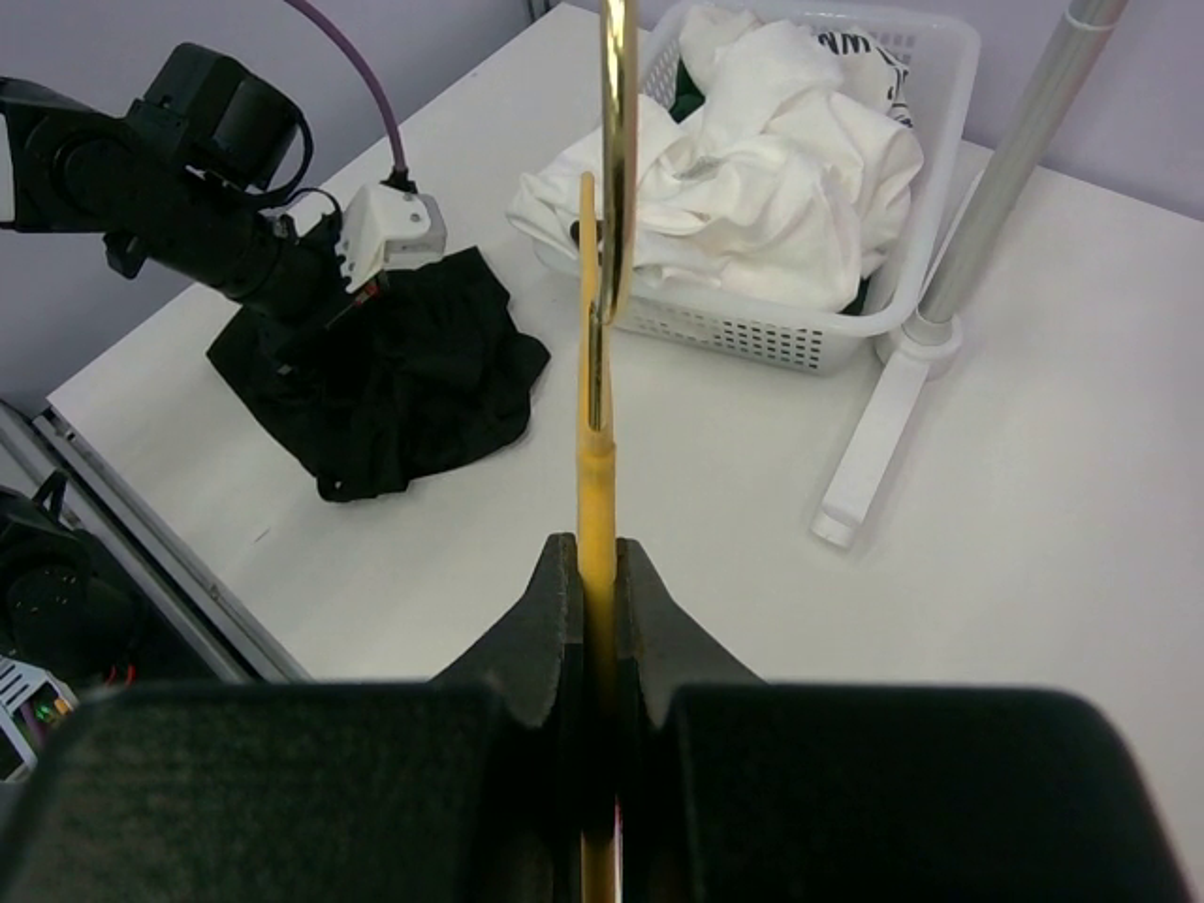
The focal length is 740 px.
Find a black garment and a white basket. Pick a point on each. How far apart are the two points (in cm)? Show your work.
Black garment: at (416, 386), depth ≈ 54.5 cm
White basket: at (779, 333), depth ≈ 50.6 cm
Gap in the image plane ≈ 26.1 cm
Depth gap = 54.5 − 50.6 = 3.9 cm
Total distance = √(gap in the image plane² + depth gap²) = √(26.1² + 3.9²) = 26.4 cm
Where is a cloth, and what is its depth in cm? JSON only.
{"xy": [772, 196], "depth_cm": 47.2}
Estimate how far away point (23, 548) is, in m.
0.41
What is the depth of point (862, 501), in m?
0.48
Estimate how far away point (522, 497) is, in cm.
53.8
